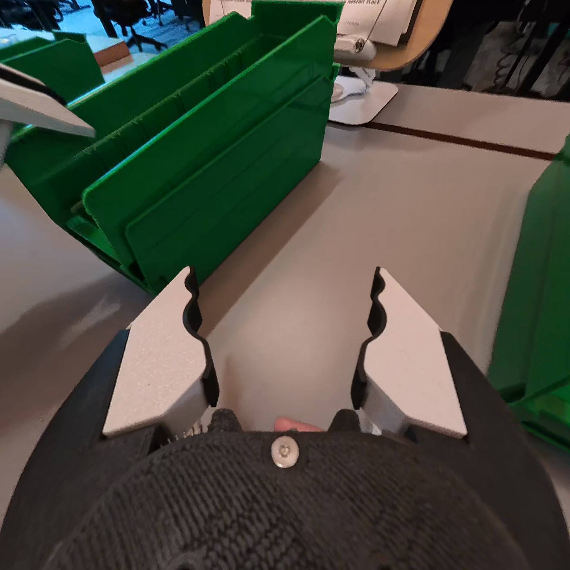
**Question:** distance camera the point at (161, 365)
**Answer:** Close to 0.072 m.

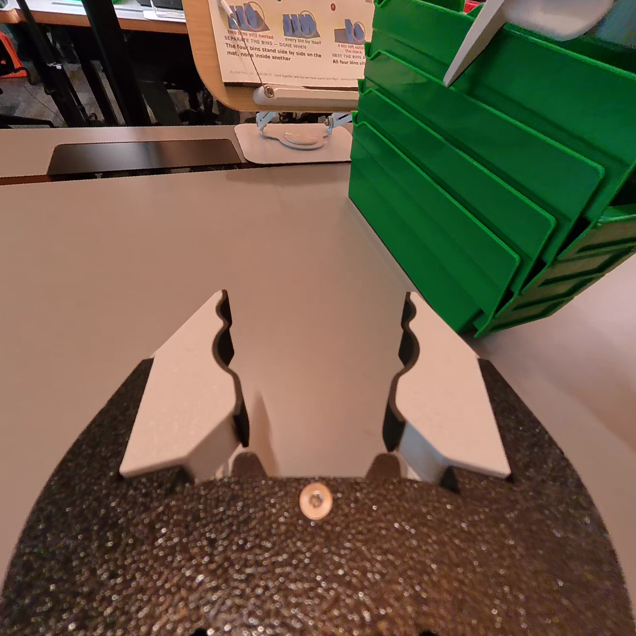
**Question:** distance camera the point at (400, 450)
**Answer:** Close to 0.073 m.

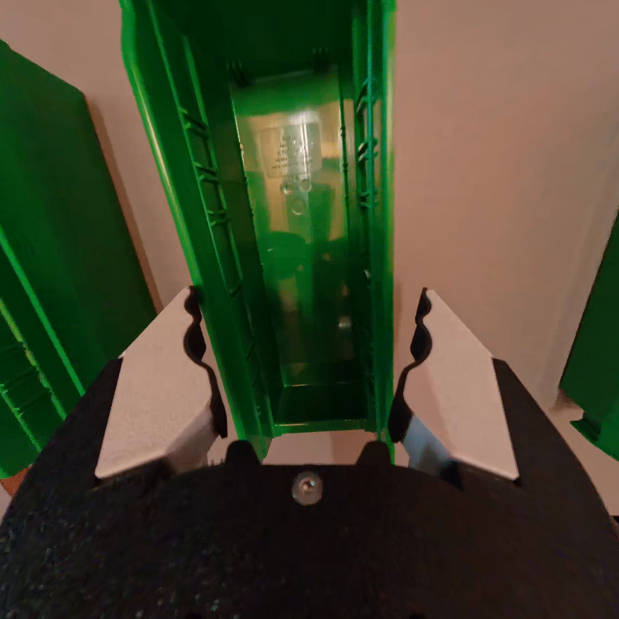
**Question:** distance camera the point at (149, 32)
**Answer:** Close to 0.109 m.

